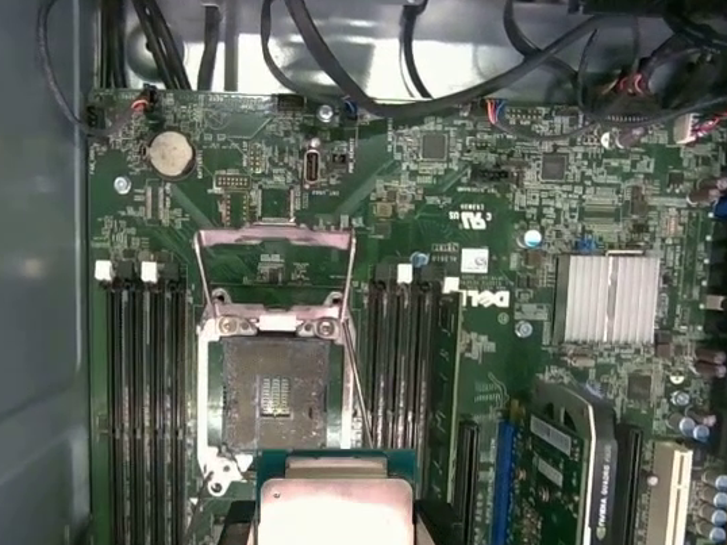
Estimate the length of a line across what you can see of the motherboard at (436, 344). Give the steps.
Real size ≈ 30.6 cm
Edges: (89, 326), (723, 360)
Size in pixels = √((723 - 89)² + (360 - 326)²) = 635 px
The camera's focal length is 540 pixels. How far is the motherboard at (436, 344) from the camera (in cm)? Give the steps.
Distance from the camera = focal length · real size / size in pixels = 540 · 30.6 / 635 = 26.0 cm
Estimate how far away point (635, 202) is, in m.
0.257
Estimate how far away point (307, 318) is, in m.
0.251
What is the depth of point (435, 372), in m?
0.255
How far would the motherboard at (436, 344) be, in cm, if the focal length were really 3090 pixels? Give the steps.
Distance from the camera = focal length · real size / size in pixels = 3090 · 30.6 / 635 = 148.9 cm
